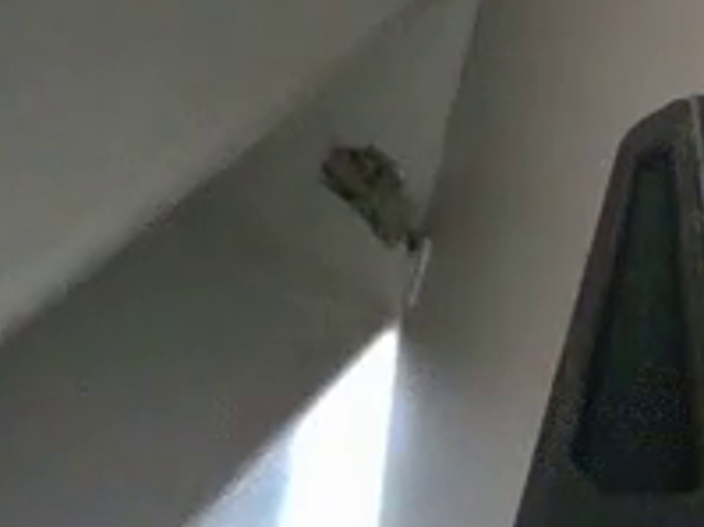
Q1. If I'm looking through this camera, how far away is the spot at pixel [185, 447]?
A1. Along the camera's viewing axis, the spot at pixel [185, 447] is 25.1 in out.

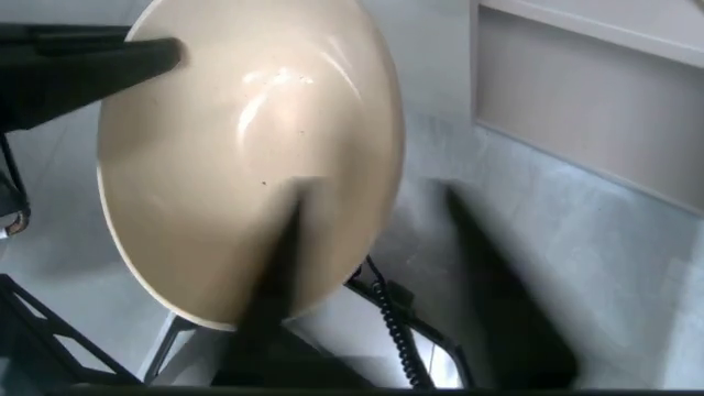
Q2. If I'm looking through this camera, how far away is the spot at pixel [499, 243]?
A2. Along the camera's viewing axis, the spot at pixel [499, 243] is 25.7 in out.

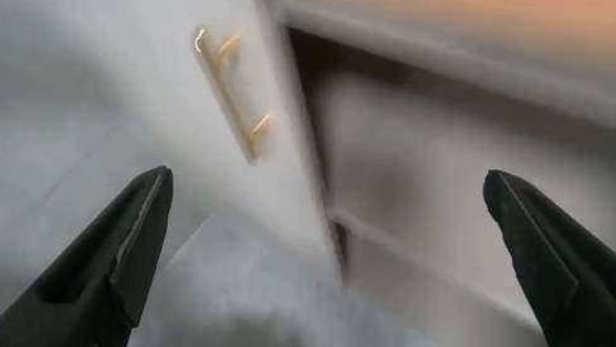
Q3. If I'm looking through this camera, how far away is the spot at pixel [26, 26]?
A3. Along the camera's viewing axis, the spot at pixel [26, 26] is 21.7 in out.

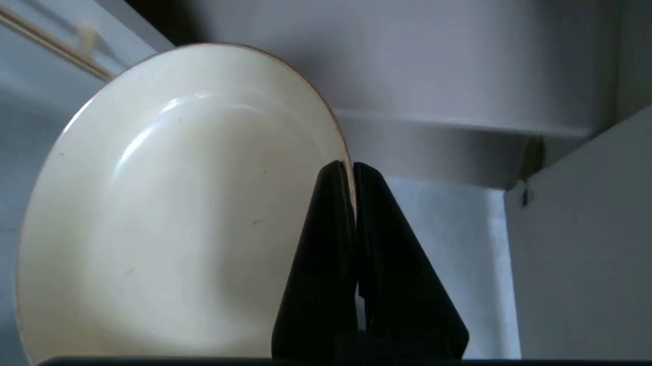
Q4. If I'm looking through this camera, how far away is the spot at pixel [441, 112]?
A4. Along the camera's viewing axis, the spot at pixel [441, 112] is 13.9 in out.

